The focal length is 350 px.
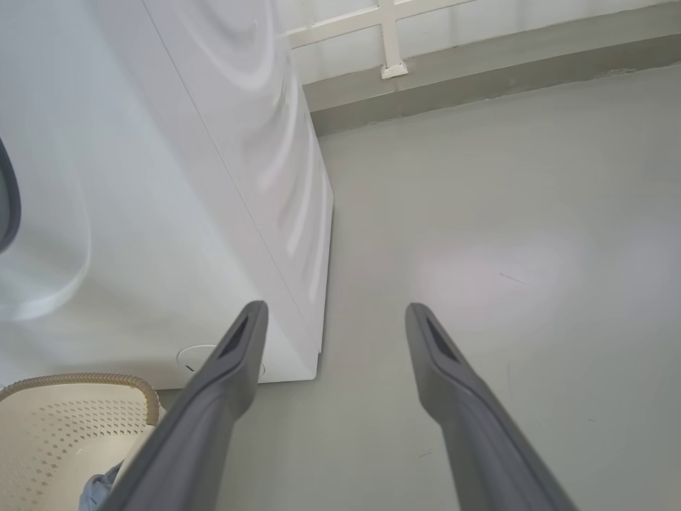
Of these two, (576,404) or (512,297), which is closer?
(576,404)

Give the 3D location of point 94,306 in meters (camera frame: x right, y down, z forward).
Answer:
(-0.250, 0.052, 0.348)

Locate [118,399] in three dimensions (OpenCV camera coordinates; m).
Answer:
(-0.265, 0.172, 0.409)

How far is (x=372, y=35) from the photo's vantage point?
0.972 meters

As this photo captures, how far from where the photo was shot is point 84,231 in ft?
0.936

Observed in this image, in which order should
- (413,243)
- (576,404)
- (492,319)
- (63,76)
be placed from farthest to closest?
(413,243) > (492,319) > (576,404) > (63,76)

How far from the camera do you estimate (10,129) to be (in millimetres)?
230

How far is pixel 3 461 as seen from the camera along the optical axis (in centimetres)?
39.7

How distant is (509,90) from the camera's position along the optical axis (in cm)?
87.4

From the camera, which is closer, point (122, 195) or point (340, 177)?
point (122, 195)

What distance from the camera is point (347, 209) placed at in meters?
0.710

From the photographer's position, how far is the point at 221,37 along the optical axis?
300 mm

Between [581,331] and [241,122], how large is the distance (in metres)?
0.443

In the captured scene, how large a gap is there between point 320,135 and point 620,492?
0.912 meters

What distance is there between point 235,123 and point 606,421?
17.96 inches

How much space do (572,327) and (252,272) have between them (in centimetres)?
38.1

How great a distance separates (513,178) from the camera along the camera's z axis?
652 mm

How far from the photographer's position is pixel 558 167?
0.641m

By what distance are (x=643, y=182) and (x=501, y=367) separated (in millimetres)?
413

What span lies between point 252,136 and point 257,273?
5.32 inches

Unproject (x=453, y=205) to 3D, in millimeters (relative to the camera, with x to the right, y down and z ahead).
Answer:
(204, -90, 642)

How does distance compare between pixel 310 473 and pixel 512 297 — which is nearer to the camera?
pixel 310 473

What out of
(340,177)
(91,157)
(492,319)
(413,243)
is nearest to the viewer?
(91,157)
